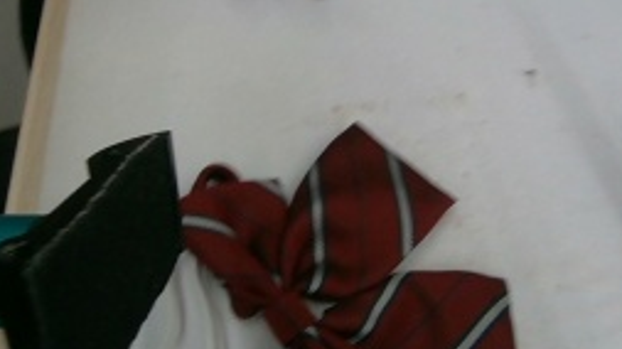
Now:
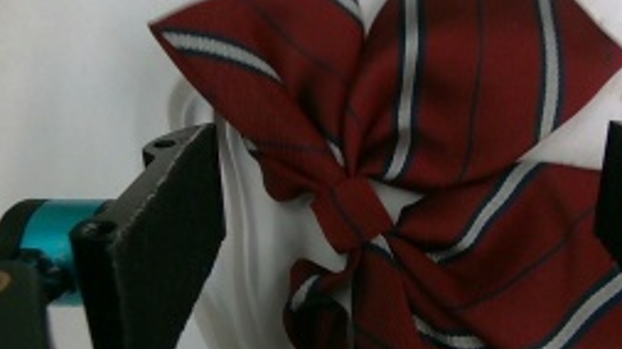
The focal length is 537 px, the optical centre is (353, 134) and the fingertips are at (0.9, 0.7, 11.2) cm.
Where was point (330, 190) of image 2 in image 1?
[276, 301]
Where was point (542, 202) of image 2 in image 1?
[412, 296]
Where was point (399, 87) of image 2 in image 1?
[312, 236]
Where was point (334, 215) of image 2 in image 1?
[279, 317]
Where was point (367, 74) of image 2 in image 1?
[292, 230]
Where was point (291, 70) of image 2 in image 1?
[244, 232]
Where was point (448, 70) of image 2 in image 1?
[342, 221]
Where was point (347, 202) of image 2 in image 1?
[287, 307]
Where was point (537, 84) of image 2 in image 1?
[397, 224]
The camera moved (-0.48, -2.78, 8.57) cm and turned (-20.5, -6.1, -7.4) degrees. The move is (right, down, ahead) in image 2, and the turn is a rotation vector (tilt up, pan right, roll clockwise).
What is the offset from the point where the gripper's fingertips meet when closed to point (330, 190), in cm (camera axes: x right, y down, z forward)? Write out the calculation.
In image 1: (276, 301)
Lens distortion: small
With the camera's turn undone = (276, 301) rotated by (20.5, 6.1, 7.4) degrees = (328, 96)
Disparity in y = 96 - 190 = -94 px
Pixels from centre = 96 - 134 = -38 px
Depth = (focal length · move down - pixels from centre · move ahead) / disparity = (537 · (-2.78) - (-38) · 8.57) / (-94) = (-1492.86 - (-325.66)) / (-94) = -1167.2 / (-94) = 12.4 cm
Right of the camera = (x - centre x) · depth / focal length = (330 - 353) · 12.4 / 537 = -0.5 cm
Down from the camera = (y - centre y) · depth / focal length = (190 - 134) · 12.4 / 537 = 1.3 cm
From the fingertips = (right, down, depth) - fingertips = (-0.5, 1.3, 12.4) - (0.9, 0.7, 11.2) = (-1.4, 0.6, 1.2) cm
Between the fingers? maybe
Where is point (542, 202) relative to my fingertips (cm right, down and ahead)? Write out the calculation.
In image 1: (412, 296)
Lens distortion: small
With the camera's turn undone = (412, 296) rotated by (20.5, 6.1, 7.4) degrees = (459, 110)
Disparity in y = 110 - 202 = -92 px
Pixels from centre = 110 - 134 = -24 px
Depth = (focal length · move down - pixels from centre · move ahead) / disparity = (537 · (-2.78) - (-24) · 8.57) / (-92) = (-1492.86 - (-205.68)) / (-92) = -1287.18 / (-92) = 14.0 cm
Right of the camera = (x - centre x) · depth / focal length = (542 - 353) · 14.0 / 537 = 4.9 cm
Down from the camera = (y - centre y) · depth / focal length = (202 - 134) · 14.0 / 537 = 1.8 cm
From the fingertips = (right, down, depth) - fingertips = (4.9, 1.8, 14.0) - (0.9, 0.7, 11.2) = (4.0, 1.1, 2.8) cm
Between the fingers? no
